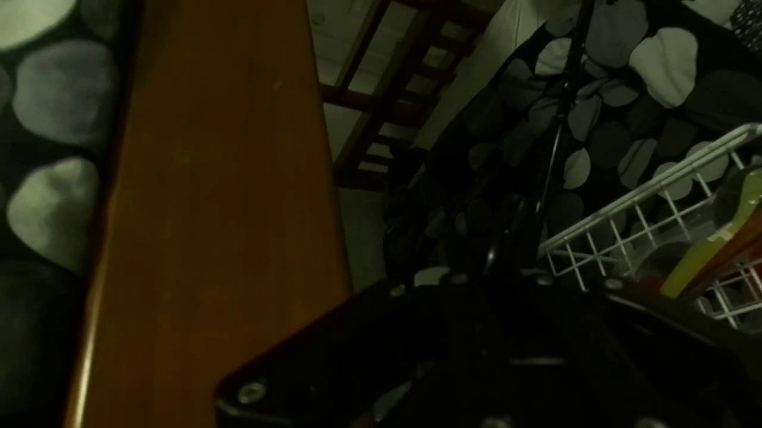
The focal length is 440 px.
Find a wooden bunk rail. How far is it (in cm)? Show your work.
Pixel: (227, 208)
Edges: (109, 199), (344, 245)
Apparent size = √((344 − 109)² + (245 − 199)²) = 239 px
True size ≈ 8.9 cm
Distance = focal length × true size / apparent size = 440 × 8.9 / 239 = 16.4 cm
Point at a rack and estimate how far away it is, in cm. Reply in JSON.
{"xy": [649, 188], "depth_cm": 36.7}
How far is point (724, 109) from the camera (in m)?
0.561
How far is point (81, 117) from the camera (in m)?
0.163
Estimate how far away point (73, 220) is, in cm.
14.6
